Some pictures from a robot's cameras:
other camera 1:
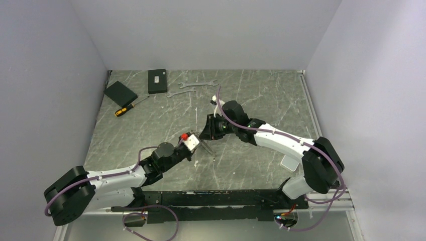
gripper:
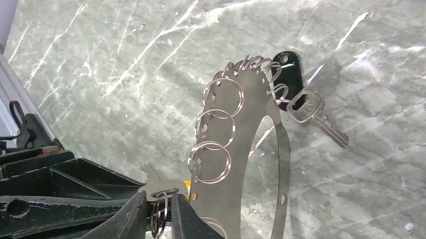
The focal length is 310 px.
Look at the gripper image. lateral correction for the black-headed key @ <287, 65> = Right
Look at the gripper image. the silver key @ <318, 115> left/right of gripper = Right
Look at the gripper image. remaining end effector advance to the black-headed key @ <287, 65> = 127 millimeters
